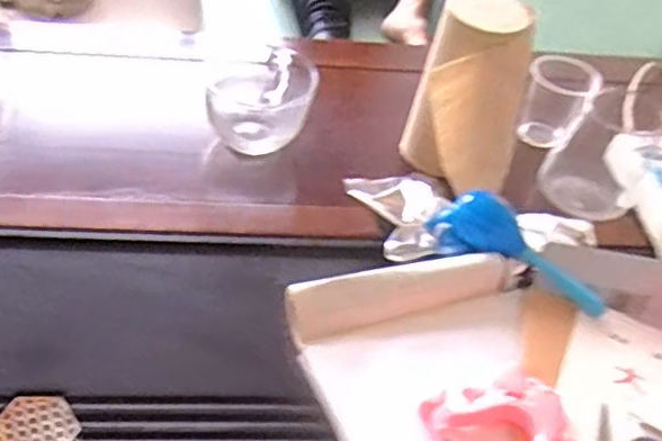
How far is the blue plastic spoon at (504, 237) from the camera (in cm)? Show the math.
Edges: (425, 224), (604, 302)
Physical span across the view ~ 16.4 cm
Span in pixels = sqrt((604 - 425)**2 + (302 - 224)**2) = 195 px
Focal length ~ 730 px
Depth = focal length * physical span / span in pixels = 730 * 16.4 / 195 = 61.4 cm
